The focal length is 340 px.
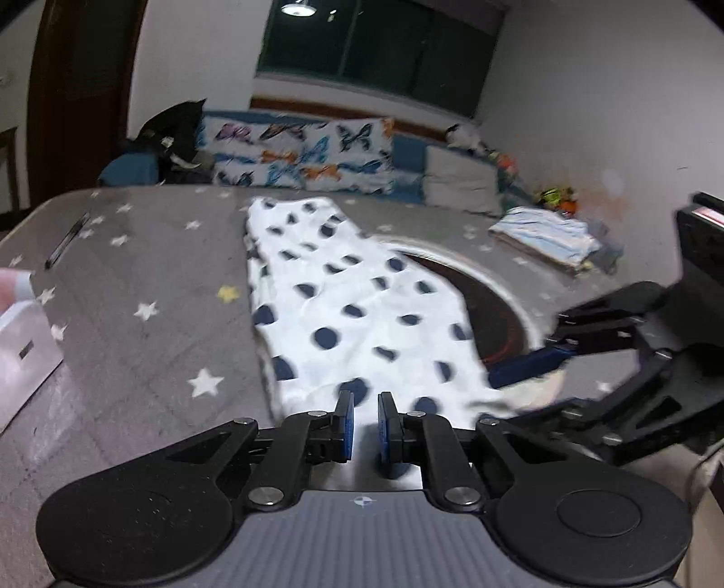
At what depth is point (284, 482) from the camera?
0.210 ft

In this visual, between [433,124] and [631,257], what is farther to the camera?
[433,124]

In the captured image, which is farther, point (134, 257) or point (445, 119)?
point (445, 119)

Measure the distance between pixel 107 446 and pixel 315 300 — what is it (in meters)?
0.205

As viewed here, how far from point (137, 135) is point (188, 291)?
2.091m

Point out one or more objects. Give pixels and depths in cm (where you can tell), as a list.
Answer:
- grey star-patterned table (149, 272): 29.2 cm
- white box (22, 358)
- butterfly-print bed (307, 154): 174.7 cm

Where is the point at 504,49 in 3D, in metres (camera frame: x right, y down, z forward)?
(1.343, -2.567, 2.250)

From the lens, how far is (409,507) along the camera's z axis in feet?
0.183

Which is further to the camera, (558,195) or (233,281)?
(558,195)

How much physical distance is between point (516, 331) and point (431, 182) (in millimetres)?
1984

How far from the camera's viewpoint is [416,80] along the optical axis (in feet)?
8.129

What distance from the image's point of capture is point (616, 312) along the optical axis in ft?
0.581

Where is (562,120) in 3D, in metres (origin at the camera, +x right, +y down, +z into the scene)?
(1.504, -1.499, 1.902)

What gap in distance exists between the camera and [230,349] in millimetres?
240

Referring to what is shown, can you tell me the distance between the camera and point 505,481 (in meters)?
0.064

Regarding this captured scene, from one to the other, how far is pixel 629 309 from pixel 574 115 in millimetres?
2590

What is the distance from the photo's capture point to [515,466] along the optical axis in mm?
65

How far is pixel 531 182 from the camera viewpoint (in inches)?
90.59
